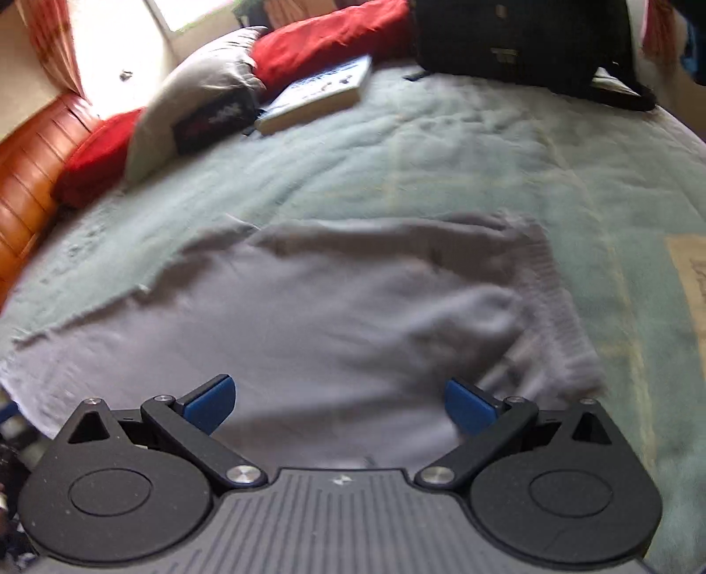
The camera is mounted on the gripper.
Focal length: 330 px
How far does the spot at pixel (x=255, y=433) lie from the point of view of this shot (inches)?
Looks like 6.3 inches.

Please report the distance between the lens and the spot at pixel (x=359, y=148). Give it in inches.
Close to 12.3 inches.

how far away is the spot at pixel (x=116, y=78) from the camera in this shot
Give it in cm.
Roughly 136.0 centimetres.

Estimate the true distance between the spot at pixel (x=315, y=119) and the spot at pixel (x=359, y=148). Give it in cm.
My estimate is 17.3 centimetres.

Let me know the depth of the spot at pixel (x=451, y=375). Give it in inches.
Close to 5.6 inches.

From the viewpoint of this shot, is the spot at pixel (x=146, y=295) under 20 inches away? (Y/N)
Y

